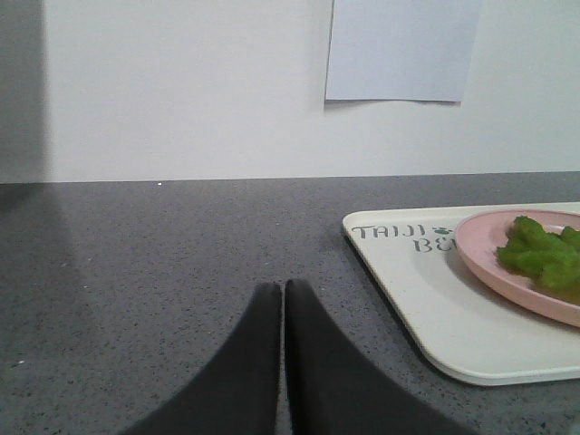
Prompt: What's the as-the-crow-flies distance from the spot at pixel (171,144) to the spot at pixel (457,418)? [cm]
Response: Best guess: 51.6 centimeters.

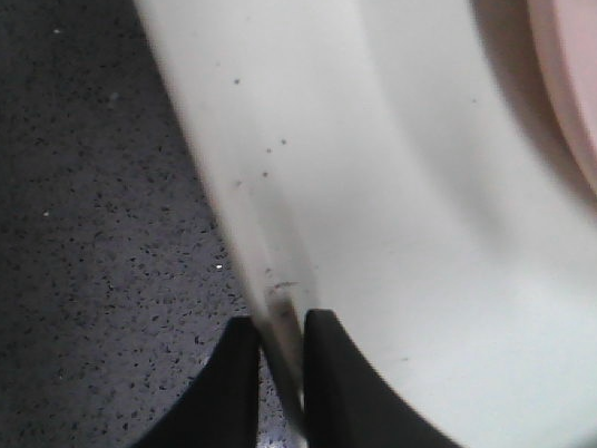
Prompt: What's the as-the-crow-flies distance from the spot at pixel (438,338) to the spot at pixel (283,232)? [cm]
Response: Best guess: 4.7 centimeters.

